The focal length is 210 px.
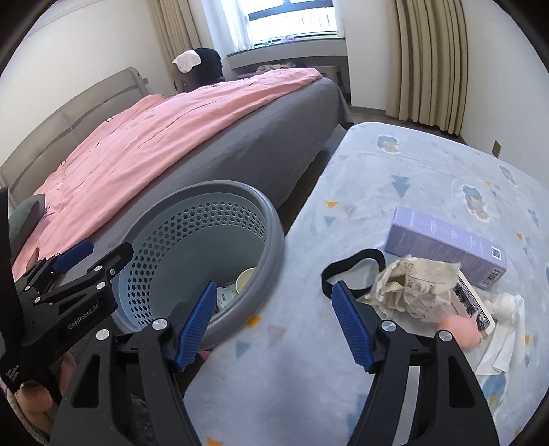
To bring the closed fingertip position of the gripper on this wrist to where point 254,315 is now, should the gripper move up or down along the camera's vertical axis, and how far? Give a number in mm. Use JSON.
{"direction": "down", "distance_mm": 45}

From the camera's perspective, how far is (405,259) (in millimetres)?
127

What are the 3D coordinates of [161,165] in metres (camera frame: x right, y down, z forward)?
(-0.228, -0.128, 0.363)

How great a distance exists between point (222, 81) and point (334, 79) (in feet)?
3.530

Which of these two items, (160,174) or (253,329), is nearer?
(253,329)

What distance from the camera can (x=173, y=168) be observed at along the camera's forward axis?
38.2cm

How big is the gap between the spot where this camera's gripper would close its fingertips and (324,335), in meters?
0.079

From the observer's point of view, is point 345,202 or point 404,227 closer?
point 404,227

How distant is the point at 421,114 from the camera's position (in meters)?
1.242

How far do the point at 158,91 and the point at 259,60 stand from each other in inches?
51.06

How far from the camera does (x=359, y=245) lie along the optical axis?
0.723 ft

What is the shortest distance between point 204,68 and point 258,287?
201.9 centimetres

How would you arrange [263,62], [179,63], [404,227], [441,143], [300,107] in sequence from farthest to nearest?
[263,62] > [179,63] > [300,107] > [441,143] > [404,227]

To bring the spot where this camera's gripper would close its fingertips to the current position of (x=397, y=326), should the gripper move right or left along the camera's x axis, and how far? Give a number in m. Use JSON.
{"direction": "right", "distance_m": 0.050}

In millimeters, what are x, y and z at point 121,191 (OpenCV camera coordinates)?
(-294, -73, 321)

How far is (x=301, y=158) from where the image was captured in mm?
707

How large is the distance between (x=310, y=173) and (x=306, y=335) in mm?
1063

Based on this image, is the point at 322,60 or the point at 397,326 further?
the point at 322,60

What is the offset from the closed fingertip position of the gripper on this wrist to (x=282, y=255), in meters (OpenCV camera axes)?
(0.006, -0.010, 0.093)

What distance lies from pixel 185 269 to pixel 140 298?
0.431 feet

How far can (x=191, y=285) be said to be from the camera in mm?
423

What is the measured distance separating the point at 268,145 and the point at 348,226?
38.6 cm

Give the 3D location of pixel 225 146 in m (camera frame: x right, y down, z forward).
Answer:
(-0.114, -0.190, 0.444)

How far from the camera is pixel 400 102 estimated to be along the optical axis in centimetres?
127.9

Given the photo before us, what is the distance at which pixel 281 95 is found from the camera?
62.2 cm

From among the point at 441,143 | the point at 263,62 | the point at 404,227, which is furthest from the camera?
the point at 263,62

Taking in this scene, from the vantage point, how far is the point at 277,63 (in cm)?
178.2
